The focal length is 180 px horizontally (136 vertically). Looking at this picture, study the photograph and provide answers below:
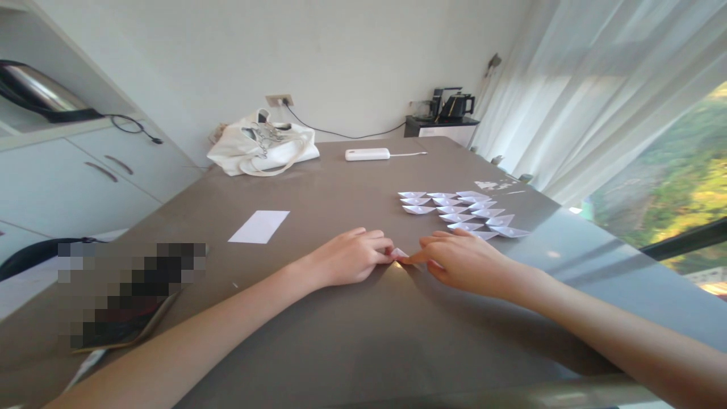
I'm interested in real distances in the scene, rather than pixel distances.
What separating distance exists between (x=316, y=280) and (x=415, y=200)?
27.8 cm

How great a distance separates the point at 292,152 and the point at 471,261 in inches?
23.76

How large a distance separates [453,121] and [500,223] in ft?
3.986

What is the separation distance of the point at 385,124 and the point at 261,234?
1.287 meters

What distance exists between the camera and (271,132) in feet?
1.785

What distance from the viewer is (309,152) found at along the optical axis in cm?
59.6

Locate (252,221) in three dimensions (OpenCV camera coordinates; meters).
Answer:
(-0.233, 0.040, 0.368)

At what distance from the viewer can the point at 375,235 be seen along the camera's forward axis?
0.254 metres

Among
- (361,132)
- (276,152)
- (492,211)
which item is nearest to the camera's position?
(492,211)

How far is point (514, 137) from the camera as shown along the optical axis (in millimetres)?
1146

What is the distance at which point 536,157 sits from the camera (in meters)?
1.044

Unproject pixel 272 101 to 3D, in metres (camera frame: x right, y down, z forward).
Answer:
(-0.595, -0.887, 1.144)

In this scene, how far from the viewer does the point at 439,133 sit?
6.585 feet

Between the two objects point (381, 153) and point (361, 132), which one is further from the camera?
point (361, 132)

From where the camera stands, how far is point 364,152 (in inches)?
23.94

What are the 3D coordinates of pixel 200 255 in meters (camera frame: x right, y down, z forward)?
(-0.287, 0.112, 0.312)

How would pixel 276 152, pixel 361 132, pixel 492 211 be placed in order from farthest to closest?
pixel 361 132 → pixel 276 152 → pixel 492 211

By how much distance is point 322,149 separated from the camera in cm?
70.0

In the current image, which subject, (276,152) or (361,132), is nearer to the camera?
(276,152)

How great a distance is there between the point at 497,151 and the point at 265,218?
155.5 cm

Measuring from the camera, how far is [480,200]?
38.7cm

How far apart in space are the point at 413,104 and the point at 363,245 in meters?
1.449
